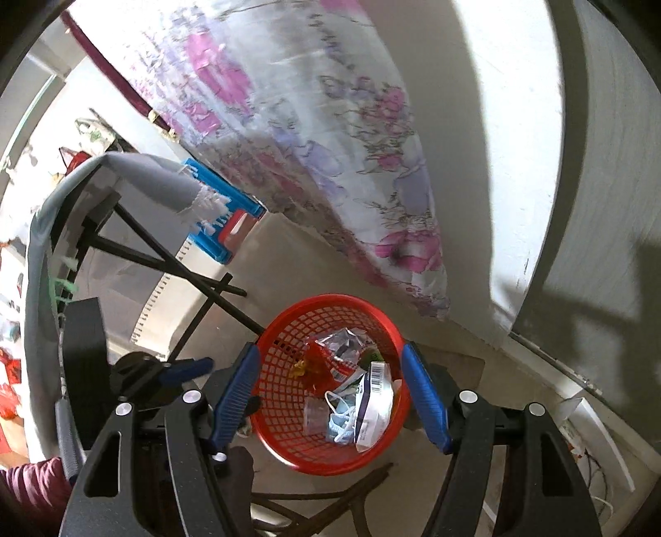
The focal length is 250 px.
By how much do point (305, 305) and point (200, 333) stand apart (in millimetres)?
1058

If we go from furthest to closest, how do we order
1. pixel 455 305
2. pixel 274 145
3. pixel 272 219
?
pixel 272 219 > pixel 455 305 > pixel 274 145

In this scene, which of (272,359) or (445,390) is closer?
(445,390)

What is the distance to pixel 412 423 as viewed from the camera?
328mm

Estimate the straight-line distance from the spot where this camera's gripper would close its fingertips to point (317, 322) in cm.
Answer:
20.9

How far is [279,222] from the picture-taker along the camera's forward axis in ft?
3.97

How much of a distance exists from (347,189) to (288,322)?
0.21 meters

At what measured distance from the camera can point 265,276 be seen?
106.3 cm

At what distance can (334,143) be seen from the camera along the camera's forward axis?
5.12 inches

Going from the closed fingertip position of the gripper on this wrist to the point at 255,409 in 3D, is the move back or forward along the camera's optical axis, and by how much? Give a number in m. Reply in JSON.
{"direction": "forward", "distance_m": 0.050}

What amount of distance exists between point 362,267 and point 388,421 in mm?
192

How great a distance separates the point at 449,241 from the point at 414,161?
18.4 cm

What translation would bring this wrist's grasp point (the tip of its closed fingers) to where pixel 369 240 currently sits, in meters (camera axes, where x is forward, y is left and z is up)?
(0.085, -0.030, 0.071)

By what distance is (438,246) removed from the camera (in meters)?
0.21

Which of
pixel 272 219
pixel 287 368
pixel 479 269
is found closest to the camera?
pixel 479 269

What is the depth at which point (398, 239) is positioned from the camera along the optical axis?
0.652ft

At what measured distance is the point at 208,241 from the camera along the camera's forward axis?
3.859 ft

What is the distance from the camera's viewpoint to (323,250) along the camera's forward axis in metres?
0.96

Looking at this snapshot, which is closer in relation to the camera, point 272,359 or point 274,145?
point 274,145

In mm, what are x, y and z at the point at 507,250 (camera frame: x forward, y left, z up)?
(220, -183, 32)

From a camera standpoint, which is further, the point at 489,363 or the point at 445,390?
the point at 489,363

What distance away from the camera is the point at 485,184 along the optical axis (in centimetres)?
17.4

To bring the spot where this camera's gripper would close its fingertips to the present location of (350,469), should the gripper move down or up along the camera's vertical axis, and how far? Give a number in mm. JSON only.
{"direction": "down", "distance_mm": 141}

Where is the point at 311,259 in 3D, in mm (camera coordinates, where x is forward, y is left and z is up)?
(966, 78, 82)

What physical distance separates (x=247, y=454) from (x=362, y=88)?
1.577ft

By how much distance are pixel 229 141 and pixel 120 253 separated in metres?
0.35

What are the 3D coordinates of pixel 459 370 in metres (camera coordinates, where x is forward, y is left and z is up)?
(0.342, -0.197, -0.139)
